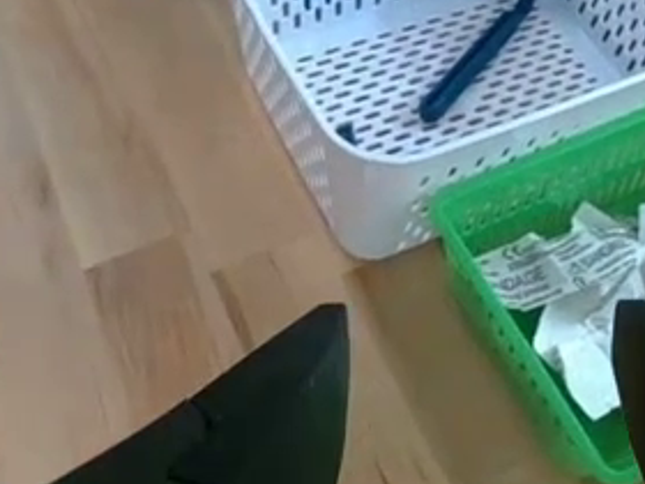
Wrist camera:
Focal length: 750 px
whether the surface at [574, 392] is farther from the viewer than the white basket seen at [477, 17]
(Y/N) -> N
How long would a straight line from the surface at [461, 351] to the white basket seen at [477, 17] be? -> Just about 18.5 centimeters.
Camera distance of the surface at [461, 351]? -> 29.4 centimeters.
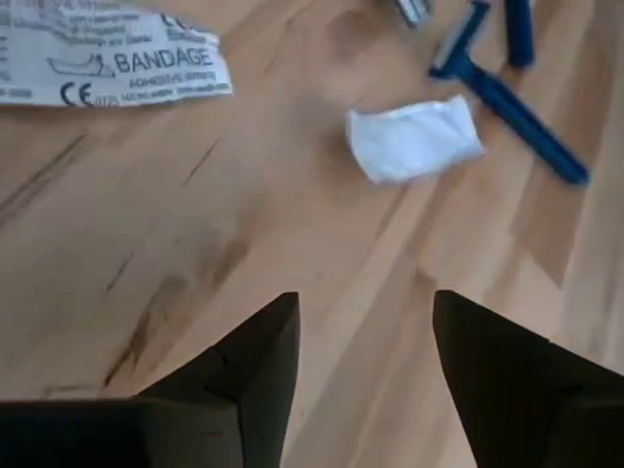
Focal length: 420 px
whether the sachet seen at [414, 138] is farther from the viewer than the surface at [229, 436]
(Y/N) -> Y
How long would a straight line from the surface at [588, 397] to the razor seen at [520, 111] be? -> Just about 18.4 centimeters.
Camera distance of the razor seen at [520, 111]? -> 20.4 centimeters.
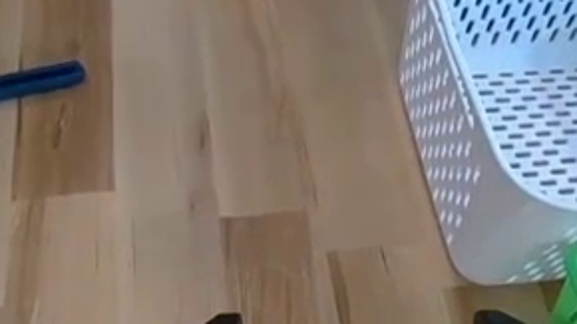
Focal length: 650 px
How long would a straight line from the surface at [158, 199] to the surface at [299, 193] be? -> Just about 6.3 centimeters.
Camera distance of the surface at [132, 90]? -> 31.8 centimeters.
